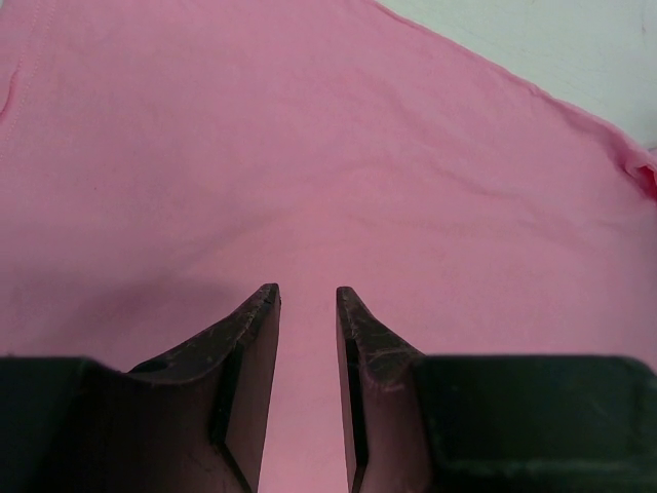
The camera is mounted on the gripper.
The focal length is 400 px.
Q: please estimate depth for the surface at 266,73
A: Maybe 23.4 centimeters.
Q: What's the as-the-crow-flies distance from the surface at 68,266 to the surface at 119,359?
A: Looks like 5.3 centimeters.
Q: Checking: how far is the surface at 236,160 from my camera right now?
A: The depth is 22.6 centimeters.
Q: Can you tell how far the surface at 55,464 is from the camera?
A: Looks like 3.3 centimeters.
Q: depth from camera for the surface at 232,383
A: 7.6 centimeters or so.
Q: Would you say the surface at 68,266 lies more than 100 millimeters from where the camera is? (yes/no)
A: Yes.
